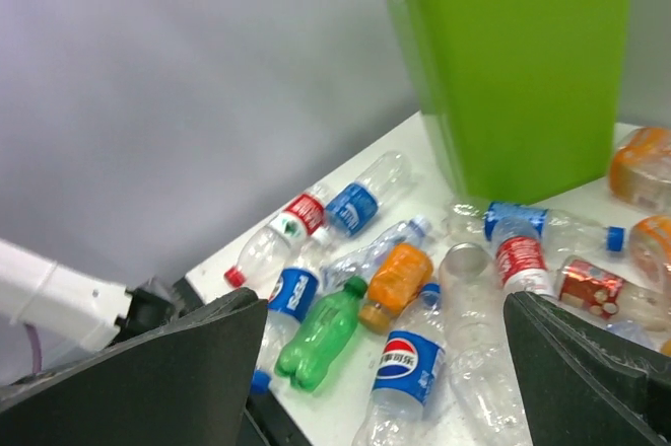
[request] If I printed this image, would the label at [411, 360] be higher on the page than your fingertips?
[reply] no
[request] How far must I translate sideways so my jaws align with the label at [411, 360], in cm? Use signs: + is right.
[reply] 2.4
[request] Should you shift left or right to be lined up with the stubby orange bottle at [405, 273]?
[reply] right
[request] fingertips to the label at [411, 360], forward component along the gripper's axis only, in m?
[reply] 0.121
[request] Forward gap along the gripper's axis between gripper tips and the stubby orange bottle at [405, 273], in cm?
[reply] 24.9
